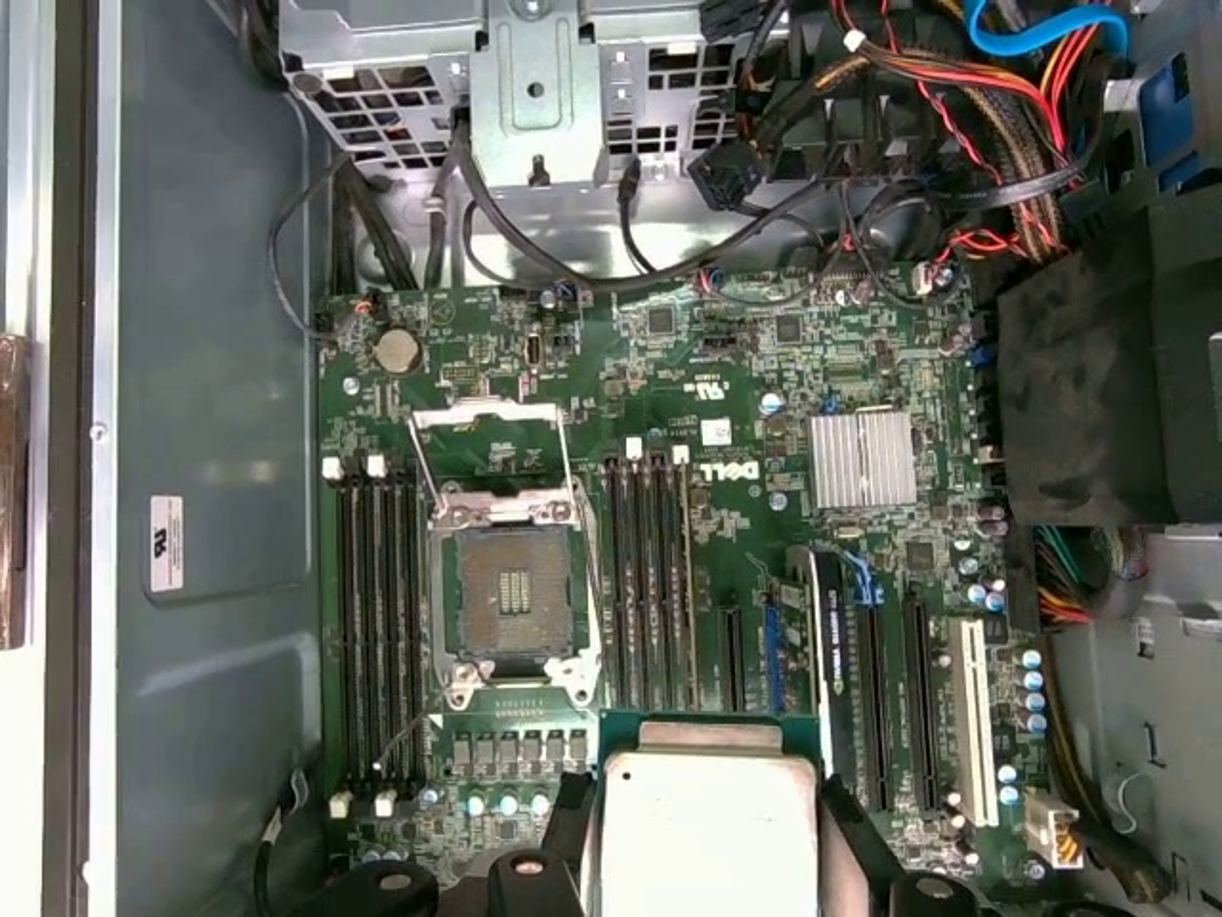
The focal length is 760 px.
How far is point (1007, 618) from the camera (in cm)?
33.2
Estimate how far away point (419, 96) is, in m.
0.305
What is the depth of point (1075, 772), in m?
0.319
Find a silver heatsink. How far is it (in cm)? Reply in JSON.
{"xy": [863, 467], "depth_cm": 33.3}
